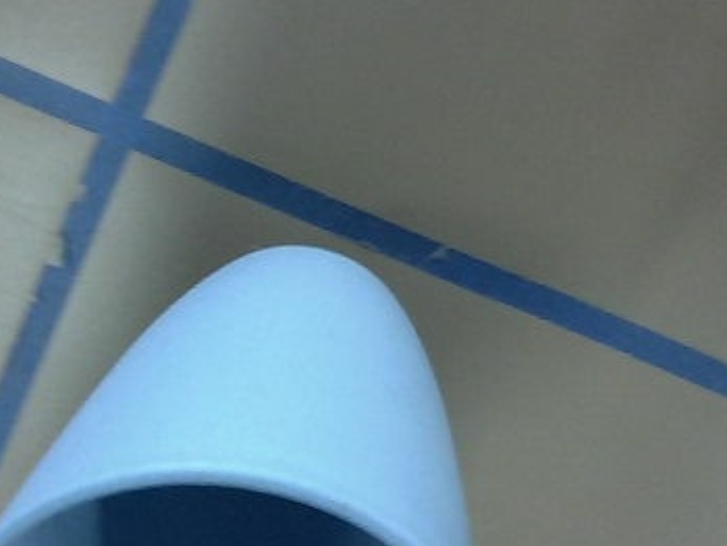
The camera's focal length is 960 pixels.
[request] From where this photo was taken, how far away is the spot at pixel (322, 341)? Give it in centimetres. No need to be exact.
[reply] 16 centimetres
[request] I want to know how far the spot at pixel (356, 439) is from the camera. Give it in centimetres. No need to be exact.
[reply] 14 centimetres
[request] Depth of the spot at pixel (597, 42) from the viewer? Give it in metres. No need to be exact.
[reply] 0.28 metres
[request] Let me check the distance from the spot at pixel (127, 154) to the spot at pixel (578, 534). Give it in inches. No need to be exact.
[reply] 7 inches
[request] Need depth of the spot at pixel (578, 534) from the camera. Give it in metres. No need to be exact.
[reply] 0.31 metres
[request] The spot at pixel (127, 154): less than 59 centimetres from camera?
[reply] yes
